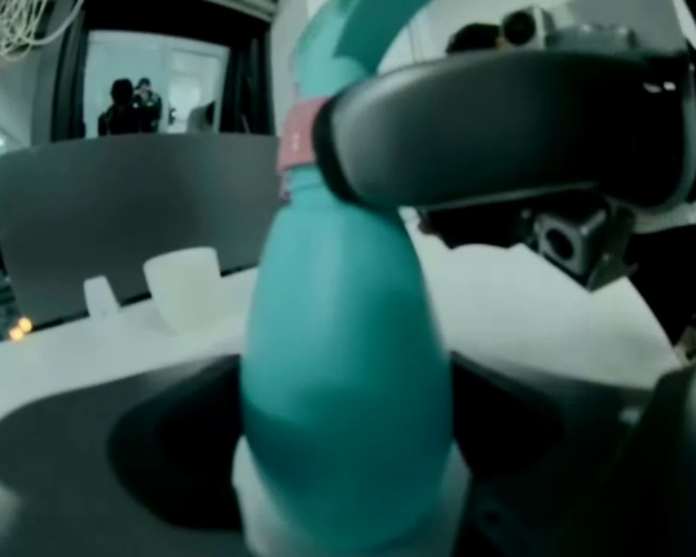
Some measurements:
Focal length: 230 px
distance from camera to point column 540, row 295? Depth: 25.4 cm.
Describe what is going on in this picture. A teal bottle with a pink band around its neck fills the middle of the view, with black gripper parts around it. Two white cup-like objects stand behind it on the left, in front of a dark grey panel. Dark figures can be seen in a bright, window-like area at the upper left.
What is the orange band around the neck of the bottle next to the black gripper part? The band around the bottle's neck is pink, not orange.
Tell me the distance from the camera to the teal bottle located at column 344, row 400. That's 5.4 cm.
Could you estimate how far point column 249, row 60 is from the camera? Roughly 66.8 cm.
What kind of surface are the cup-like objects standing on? They are standing on a white tabletop.
